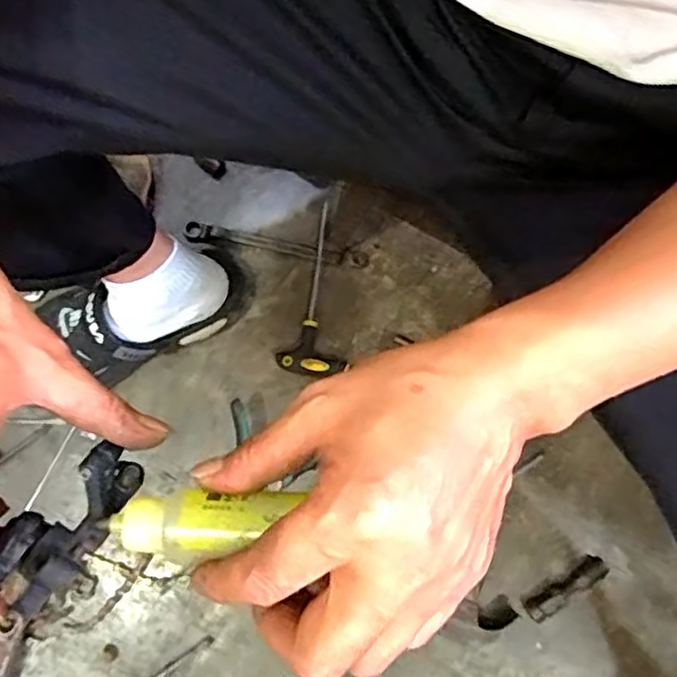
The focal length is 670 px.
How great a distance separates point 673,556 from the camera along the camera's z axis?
736mm

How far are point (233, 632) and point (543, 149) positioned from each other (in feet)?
1.921

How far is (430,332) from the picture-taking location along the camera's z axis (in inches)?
29.75

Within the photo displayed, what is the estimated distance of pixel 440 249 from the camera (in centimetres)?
79.0

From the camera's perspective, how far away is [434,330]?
75.4 centimetres

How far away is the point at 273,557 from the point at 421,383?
83mm

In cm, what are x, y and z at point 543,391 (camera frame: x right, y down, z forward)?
(8.1, 2.0, 27.3)

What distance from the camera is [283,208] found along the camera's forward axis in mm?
799

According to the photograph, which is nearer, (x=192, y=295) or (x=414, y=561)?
(x=414, y=561)

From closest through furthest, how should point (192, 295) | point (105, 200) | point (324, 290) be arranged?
1. point (105, 200)
2. point (192, 295)
3. point (324, 290)

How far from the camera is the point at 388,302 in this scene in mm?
772

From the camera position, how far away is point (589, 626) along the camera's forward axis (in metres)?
0.742

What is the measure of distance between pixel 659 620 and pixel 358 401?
0.623 metres

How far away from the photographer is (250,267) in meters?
0.783

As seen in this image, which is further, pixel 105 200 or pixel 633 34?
pixel 105 200

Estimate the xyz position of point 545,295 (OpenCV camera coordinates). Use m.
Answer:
(0.087, -0.019, 0.286)

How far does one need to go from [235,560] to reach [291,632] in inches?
1.34

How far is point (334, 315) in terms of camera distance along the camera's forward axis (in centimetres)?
77.3

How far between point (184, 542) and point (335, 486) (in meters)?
0.075

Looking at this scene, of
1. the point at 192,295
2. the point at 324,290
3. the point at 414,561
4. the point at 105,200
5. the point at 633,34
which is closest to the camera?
the point at 414,561

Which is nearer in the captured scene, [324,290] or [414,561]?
[414,561]

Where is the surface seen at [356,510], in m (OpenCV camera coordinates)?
(0.006, 0.058, 0.234)

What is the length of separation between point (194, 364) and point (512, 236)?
0.443m
